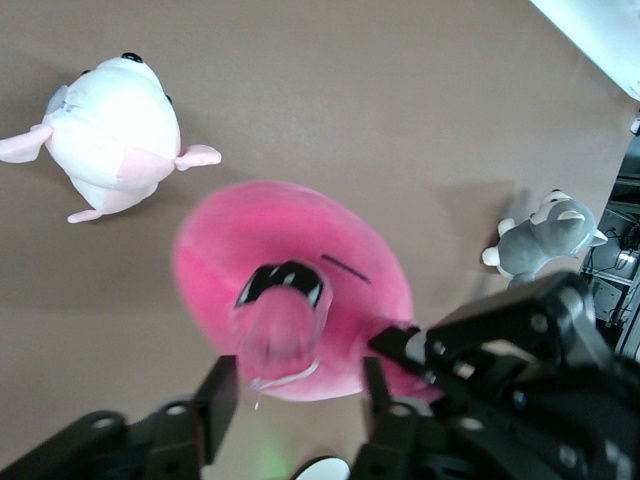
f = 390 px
Input: Tell me how far into the scene pixel <481, 286> sits, measured from the camera.
Output: About 0.83 meters.
Input: Tell me how far into the scene pixel <457, 23> sits, measured from the camera.
Output: About 0.62 meters.
Input: Tell me how far into the scene pixel <249, 137> sits, measured from the camera.
Output: About 0.51 meters.
Input: Tell me how far into the scene pixel <398, 275> sits, measured from the camera.
Output: About 0.26 meters.
Input: Tell me how far into the scene pixel <569, 206> sits, measured from the camera.
Output: About 0.70 meters.
